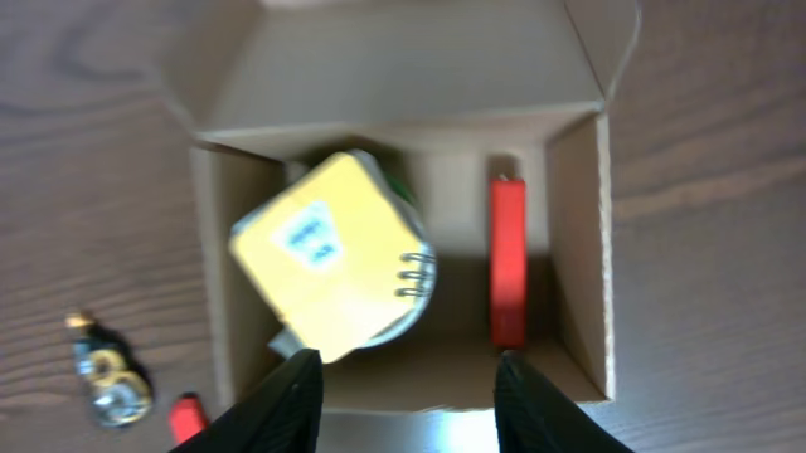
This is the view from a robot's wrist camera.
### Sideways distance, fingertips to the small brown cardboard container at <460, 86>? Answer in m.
right by 0.026

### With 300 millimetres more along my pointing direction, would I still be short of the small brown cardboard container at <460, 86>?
No.

